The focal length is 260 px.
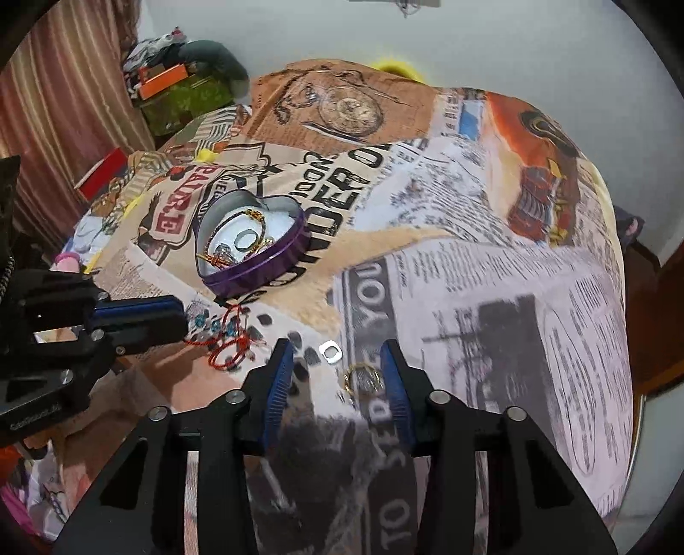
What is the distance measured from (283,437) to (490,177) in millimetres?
344

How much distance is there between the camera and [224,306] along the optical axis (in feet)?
0.68

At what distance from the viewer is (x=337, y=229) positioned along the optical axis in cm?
22.9

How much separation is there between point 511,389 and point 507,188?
0.846ft

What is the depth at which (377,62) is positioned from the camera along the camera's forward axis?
91.9cm

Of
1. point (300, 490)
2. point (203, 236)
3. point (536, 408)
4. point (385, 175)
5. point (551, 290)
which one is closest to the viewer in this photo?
point (300, 490)

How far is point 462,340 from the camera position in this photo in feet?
0.46

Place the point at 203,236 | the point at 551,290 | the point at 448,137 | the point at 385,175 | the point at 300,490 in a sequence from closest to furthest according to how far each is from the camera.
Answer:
the point at 300,490, the point at 551,290, the point at 203,236, the point at 385,175, the point at 448,137

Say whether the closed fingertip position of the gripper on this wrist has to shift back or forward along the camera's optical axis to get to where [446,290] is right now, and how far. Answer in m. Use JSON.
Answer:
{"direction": "forward", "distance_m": 0.025}

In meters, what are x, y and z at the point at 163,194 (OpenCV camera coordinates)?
(-0.221, -0.114, 0.279)

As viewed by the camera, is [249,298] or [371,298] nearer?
[371,298]

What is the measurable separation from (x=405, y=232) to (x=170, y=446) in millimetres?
190

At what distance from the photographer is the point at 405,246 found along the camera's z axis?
173mm

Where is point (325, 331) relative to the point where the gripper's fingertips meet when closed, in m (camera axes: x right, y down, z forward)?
(-0.006, -0.010, 0.014)

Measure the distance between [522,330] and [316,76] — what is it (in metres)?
0.55

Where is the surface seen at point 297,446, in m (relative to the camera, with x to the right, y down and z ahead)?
(-0.017, 0.079, 0.108)

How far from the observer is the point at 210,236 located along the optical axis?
0.22m

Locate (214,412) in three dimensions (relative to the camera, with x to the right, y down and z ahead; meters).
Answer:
(-0.037, 0.040, 0.069)

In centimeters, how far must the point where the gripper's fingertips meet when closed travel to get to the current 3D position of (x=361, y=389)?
2.3

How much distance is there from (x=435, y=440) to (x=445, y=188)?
25.5cm

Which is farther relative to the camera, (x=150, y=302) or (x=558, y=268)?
(x=558, y=268)

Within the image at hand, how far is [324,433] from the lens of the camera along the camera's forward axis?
113 millimetres

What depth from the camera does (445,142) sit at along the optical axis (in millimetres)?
294

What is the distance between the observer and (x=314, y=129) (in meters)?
0.42

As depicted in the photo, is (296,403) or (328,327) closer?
(296,403)

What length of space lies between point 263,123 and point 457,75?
101.6cm

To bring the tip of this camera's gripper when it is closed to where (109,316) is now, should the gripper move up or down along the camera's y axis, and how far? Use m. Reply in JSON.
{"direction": "up", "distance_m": 0.020}
